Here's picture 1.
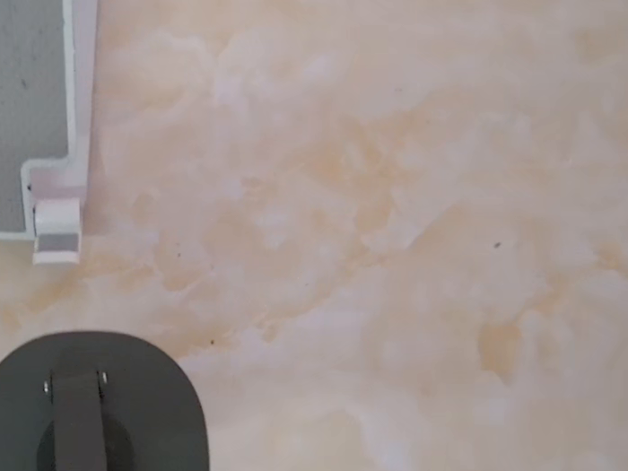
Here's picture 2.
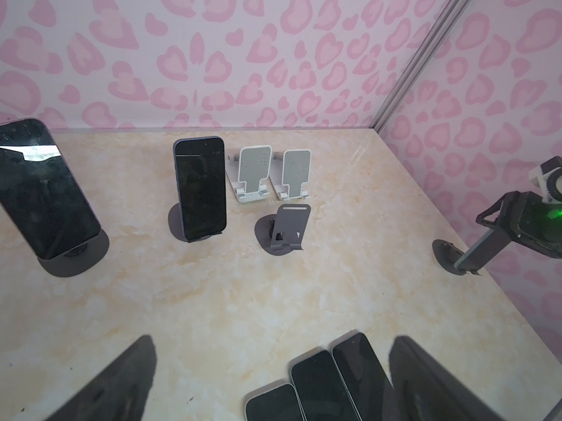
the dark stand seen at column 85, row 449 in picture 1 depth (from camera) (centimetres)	16.4
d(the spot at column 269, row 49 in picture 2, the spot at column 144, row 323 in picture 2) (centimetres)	53.6
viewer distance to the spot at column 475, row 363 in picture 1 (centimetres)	23.8
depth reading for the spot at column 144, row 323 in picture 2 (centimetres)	34.0
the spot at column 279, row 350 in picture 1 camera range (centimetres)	21.9
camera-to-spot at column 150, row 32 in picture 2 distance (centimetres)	43.4
